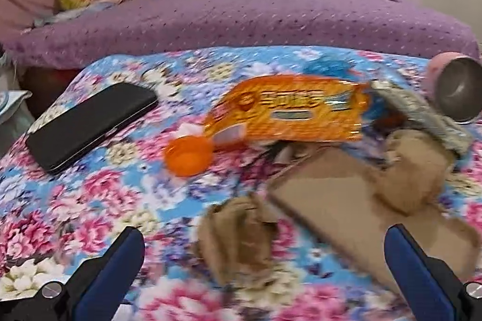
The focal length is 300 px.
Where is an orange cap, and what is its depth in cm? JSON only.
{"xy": [187, 156], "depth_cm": 23.3}
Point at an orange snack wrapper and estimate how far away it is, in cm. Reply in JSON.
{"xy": [282, 107], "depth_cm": 23.4}
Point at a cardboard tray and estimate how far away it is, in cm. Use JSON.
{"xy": [327, 190], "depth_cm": 20.5}
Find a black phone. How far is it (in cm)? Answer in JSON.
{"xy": [71, 135], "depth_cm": 24.9}
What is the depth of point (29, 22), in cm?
116.4
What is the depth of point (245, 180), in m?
0.221
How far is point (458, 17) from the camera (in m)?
1.958
